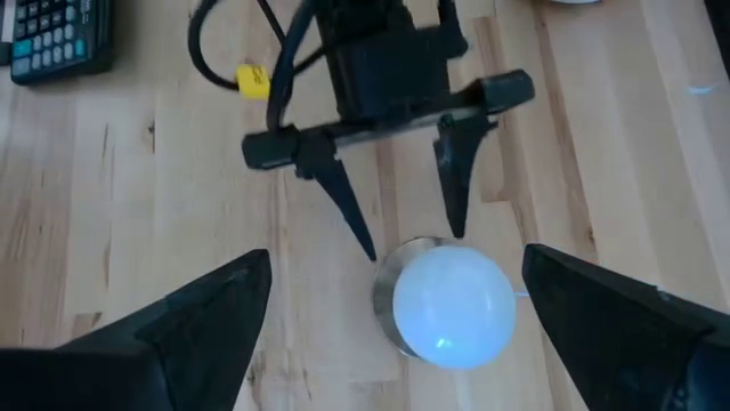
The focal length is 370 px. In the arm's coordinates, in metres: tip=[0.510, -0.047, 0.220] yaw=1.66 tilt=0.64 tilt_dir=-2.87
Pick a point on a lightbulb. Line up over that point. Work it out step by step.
Lightbulb: at (454, 304)
Going straight down, the gripper lands at: (403, 284)
Error right in the picture: about 0.023 m
Error up in the picture: about -0.009 m
Picture right, in the arm's axes = (cos(yaw), sin(yaw)) = (cos(1.66), sin(1.66)) = (-0.089, 0.996)
Picture up, in the arm's axes = (-sin(yaw), cos(yaw)) = (-0.996, -0.089)
Move = error right * picture right + error up * picture up = 0.023 * (-0.089, 0.996) + (-0.009) * (-0.996, -0.089) = (0.007, 0.024) m
Target = tip + move = (0.510, -0.047) + (0.007, 0.024) = (0.517, -0.023) m
Length of the move = sqrt(0.007^2 + 0.024^2) = 0.025 m
Lined up to begin with (within 0.02 m)? 0.025 >= 0.02, so no
